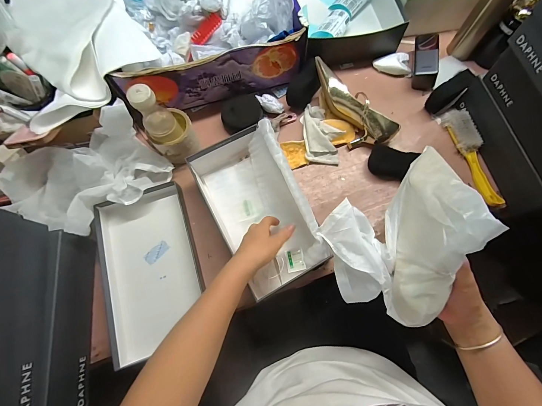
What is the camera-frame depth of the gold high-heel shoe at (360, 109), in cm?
60.2
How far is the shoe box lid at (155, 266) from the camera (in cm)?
51.5
